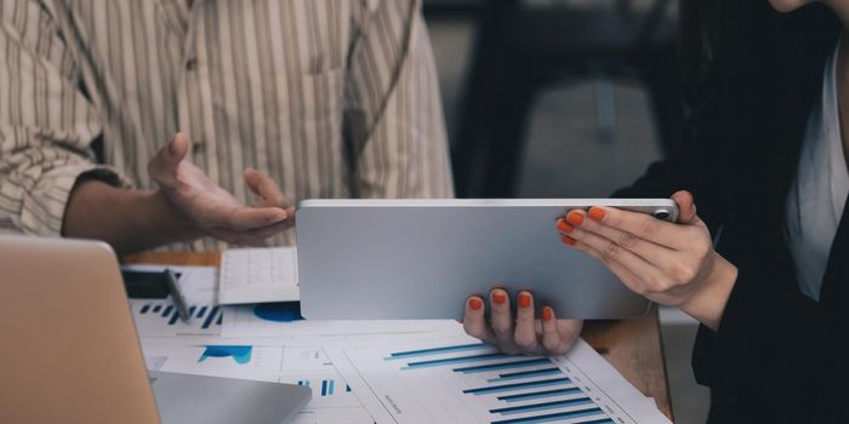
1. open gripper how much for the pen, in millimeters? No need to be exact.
9 millimeters
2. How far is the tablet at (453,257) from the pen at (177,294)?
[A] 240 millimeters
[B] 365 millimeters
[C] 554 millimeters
A
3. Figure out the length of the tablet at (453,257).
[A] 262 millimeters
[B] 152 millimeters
A
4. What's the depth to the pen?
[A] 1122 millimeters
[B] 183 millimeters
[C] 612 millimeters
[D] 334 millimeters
A
